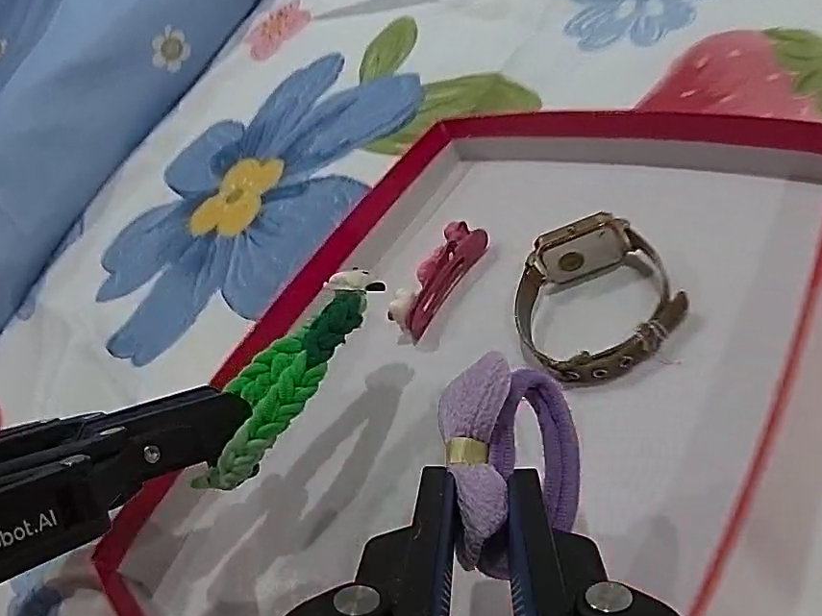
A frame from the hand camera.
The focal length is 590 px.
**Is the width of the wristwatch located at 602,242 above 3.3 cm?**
Yes

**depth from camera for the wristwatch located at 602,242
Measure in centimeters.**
21.8 cm

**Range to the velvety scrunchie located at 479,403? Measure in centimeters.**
14.2 cm

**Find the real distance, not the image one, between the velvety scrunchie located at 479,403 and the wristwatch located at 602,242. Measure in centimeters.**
10.3 cm

